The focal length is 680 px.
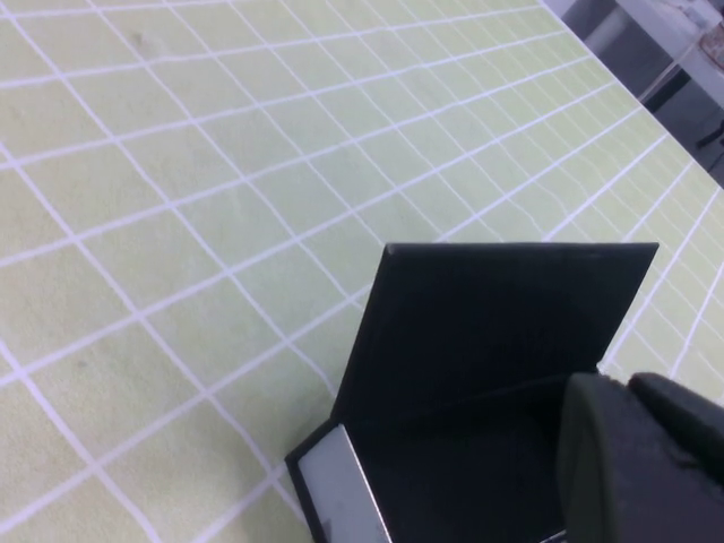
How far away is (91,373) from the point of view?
9.59 inches

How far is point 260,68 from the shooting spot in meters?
0.394

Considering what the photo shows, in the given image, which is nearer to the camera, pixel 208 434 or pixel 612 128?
pixel 208 434

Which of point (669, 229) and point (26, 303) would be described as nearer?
point (26, 303)

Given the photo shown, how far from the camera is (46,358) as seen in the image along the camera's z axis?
239 millimetres

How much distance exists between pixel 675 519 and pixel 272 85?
0.355 metres

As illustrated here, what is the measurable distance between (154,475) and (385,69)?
331 mm

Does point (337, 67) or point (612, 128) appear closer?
point (337, 67)

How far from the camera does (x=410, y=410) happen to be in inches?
10.08

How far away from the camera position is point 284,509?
9.81 inches

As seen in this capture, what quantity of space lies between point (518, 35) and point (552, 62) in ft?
0.138

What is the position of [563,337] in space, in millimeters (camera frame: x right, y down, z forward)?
(90, 25, 298)

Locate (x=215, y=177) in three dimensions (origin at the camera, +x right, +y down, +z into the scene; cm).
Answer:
(-6.7, -4.9, 32.4)

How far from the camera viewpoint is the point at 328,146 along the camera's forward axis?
0.383 meters

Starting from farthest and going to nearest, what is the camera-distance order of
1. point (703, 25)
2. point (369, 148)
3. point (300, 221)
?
point (703, 25) > point (369, 148) > point (300, 221)

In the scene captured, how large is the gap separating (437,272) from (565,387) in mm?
123

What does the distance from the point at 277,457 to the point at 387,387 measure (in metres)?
0.053

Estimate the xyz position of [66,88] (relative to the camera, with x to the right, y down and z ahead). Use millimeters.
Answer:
(-131, -87, 310)

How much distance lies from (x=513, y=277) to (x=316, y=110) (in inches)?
7.61

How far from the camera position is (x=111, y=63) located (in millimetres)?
334

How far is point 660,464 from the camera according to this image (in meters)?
0.083

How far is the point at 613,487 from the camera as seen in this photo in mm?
78

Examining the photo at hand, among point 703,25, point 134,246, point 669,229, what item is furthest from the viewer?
point 703,25
